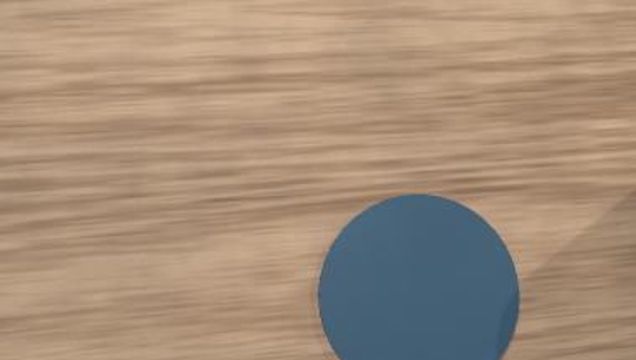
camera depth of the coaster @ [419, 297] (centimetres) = 40.9
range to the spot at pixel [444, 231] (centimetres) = 41.6
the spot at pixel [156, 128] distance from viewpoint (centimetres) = 41.7
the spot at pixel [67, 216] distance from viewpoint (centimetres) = 40.5
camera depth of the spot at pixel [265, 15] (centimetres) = 43.3
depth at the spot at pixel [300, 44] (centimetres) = 43.2
